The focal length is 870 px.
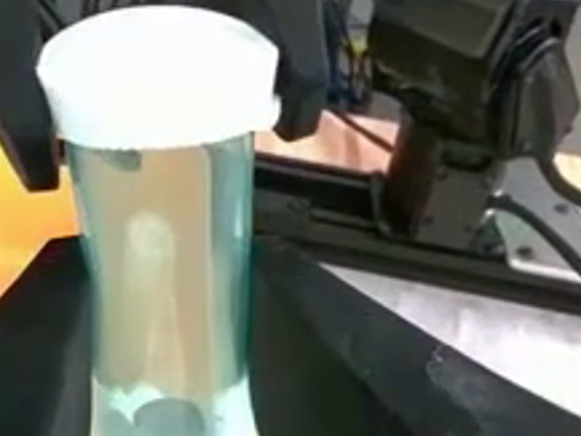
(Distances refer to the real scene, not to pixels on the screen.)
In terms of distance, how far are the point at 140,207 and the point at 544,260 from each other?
0.42 meters

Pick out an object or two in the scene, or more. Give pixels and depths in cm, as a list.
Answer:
- medicine bottle (167, 303): 9.3 cm

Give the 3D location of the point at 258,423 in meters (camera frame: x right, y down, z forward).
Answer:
(-0.004, 0.023, 0.101)

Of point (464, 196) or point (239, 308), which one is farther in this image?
point (464, 196)

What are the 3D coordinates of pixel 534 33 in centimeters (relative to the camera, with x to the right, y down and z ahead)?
(10.4, -8.2, 40.7)

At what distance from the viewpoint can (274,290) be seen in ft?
0.30

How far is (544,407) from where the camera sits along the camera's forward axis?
72 millimetres

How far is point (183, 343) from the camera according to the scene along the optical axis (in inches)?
3.77

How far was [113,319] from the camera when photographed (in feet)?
0.31

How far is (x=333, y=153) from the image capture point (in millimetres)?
552

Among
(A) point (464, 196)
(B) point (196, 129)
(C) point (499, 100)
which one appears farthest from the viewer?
(A) point (464, 196)

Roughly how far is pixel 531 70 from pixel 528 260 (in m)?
0.11

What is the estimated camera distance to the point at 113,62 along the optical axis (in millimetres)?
84

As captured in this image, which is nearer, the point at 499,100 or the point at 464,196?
the point at 499,100

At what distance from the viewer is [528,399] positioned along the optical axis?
0.07 metres

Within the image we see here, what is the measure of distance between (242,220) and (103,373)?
0.02 m

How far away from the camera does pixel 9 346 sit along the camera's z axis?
74mm
